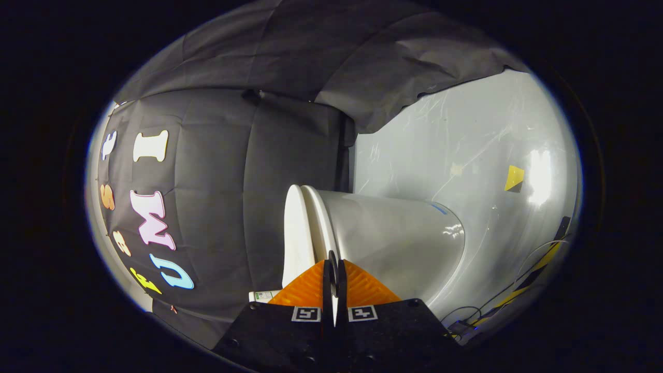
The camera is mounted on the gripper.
What's the distance to the point at [215, 210] from the camera position? I need it in centimetres. Answer: ~58.2 cm
Depth reading at the point at [368, 86]? I need it in centimetres. Answer: ~48.6 cm
What distance is there between the point at [215, 210] and the point at [233, 296]? I need it in centimetres. Answer: ~64.5 cm
Tell me how far into the scene the point at [242, 95] sits, measured from the camera. I need it in centimetres. Answer: ~52.0 cm
The point at [463, 279] closer than 40 cm to the lens? Answer: Yes
Where along the depth axis is the point at [229, 90], counting from the camera? I need it in centimetres. Answer: ~48.8 cm
